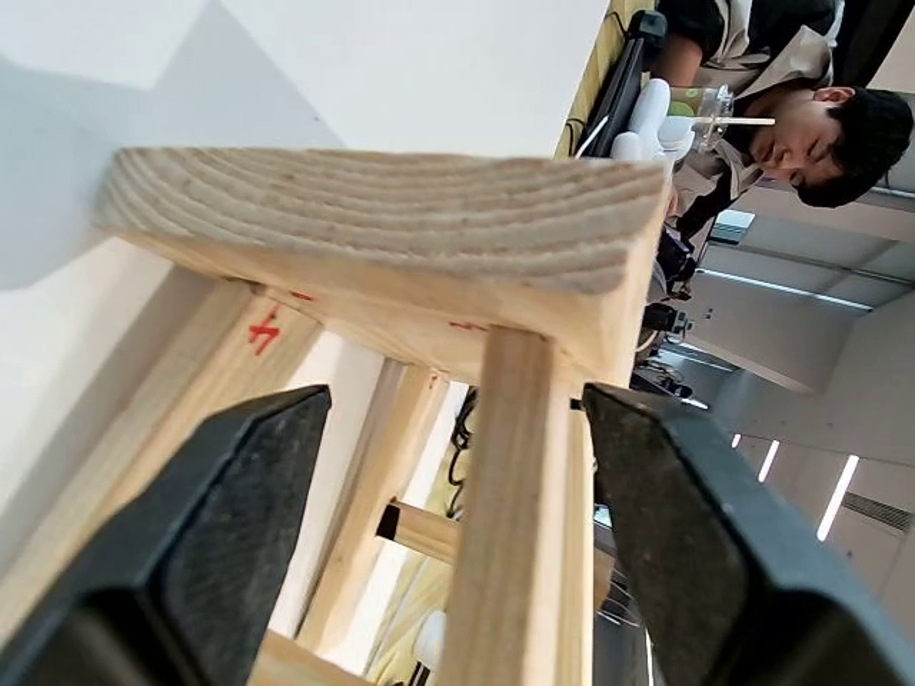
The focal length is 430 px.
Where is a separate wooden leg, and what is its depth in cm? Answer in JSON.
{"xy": [503, 606], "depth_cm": 8.0}
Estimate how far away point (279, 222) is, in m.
0.10
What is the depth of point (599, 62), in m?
0.46
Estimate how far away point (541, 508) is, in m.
0.08
